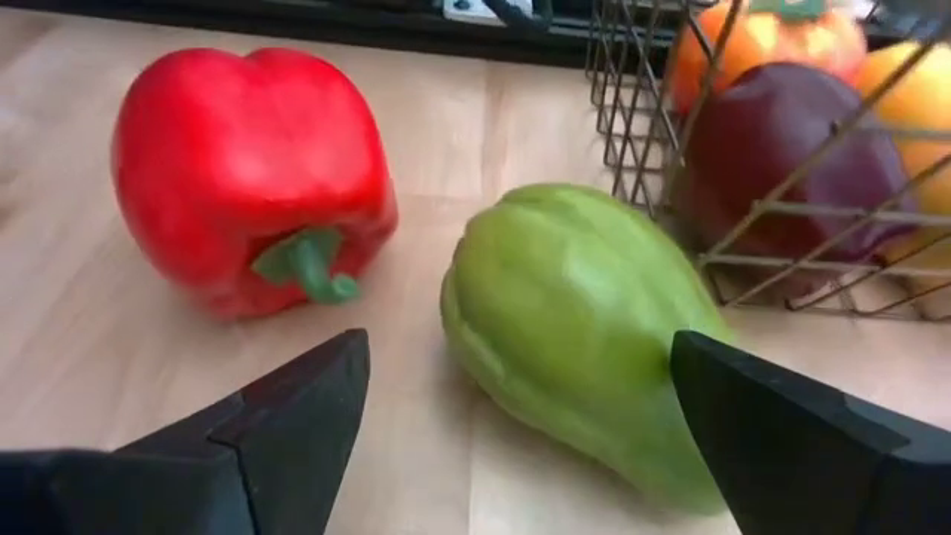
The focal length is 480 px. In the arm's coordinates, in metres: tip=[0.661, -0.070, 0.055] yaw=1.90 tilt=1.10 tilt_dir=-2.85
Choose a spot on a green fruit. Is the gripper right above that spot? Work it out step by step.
Green fruit: at (580, 327)
Where the gripper would land: (514, 387)
Offset right in the picture: about 0.014 m
Offset up in the picture: about 0.007 m
Picture right, in the arm's axes = (cos(yaw), sin(yaw)) = (cos(1.90), sin(1.90)) = (-0.323, 0.946)
Picture up, in the arm's axes = (-sin(yaw), cos(yaw)) = (-0.946, -0.323)
Move = offset right * picture right + offset up * picture up = 0.014 * (-0.323, 0.946) + 0.007 * (-0.946, -0.323) = (-0.011, 0.011) m
New position = tip + move = (0.661, -0.070) + (-0.011, 0.011) = (0.650, -0.059) m
Distance to move = sqrt((-0.011)^2 + 0.011^2) = 0.016 m
Lined up (within 0.02 m)? 0.016 < 0.02, so yes
